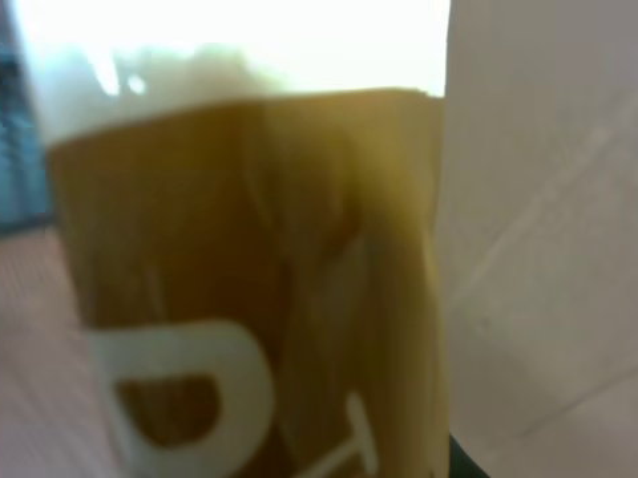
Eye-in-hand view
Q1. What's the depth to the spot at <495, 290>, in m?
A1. 0.393 m

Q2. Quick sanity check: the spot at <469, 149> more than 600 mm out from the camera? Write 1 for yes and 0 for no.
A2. 0

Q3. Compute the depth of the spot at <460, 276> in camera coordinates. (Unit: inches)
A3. 16.6 in

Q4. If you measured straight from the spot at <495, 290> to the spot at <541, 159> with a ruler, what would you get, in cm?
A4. 12.7 cm

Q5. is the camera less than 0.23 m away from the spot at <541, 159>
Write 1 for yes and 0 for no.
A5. 0

